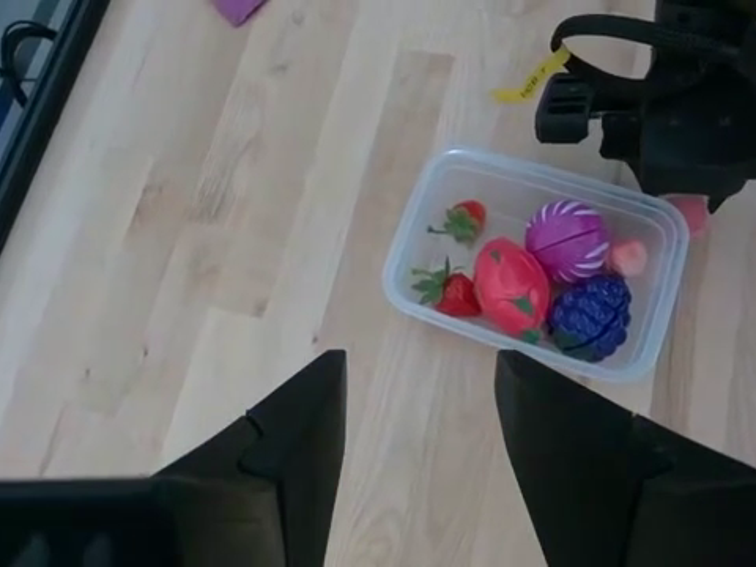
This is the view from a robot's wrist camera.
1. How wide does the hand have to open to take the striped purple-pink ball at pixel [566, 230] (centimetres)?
about 4.6 cm
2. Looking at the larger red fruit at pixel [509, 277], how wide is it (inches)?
about 2.4 in
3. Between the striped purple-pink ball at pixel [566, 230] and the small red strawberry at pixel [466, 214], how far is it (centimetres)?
about 7.4 cm
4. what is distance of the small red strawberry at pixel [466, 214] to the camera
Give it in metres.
about 0.371 m
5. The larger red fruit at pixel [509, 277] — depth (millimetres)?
about 320 mm
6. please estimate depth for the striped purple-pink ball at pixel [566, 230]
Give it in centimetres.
about 32.5 cm
